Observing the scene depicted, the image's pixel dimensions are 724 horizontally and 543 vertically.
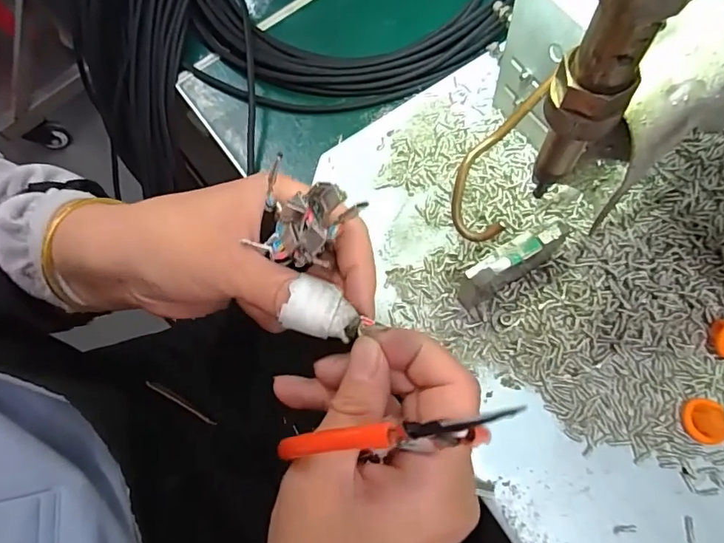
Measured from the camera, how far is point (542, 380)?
0.232 metres

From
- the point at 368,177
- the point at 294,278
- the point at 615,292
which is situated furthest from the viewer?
the point at 368,177

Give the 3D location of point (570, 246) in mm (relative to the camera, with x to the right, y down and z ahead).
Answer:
(107, -13, 250)

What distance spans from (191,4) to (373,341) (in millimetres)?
289

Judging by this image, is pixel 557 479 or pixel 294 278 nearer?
pixel 294 278

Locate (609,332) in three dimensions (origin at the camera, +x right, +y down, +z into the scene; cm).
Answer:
(12.0, 3.0, 23.5)

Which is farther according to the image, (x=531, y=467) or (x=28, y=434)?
(x=531, y=467)

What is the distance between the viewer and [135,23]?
335 millimetres

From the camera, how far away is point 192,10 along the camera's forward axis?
13.35 inches

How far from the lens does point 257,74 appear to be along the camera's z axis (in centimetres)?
32.0

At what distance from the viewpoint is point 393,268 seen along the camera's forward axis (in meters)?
0.259

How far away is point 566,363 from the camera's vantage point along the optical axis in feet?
0.763

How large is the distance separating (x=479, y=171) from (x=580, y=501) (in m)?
0.172

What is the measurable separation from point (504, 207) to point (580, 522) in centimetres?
15.5

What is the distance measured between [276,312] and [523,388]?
0.420 feet

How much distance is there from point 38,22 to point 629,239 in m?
1.655

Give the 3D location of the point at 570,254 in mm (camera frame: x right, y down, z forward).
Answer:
(106, -8, 247)

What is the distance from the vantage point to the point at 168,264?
192mm

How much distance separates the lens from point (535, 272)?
0.801 ft

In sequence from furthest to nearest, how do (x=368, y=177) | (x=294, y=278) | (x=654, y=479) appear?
(x=368, y=177)
(x=654, y=479)
(x=294, y=278)

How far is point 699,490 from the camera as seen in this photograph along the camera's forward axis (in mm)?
211

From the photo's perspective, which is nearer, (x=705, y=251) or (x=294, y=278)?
(x=294, y=278)

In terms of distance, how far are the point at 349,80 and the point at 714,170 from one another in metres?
0.211
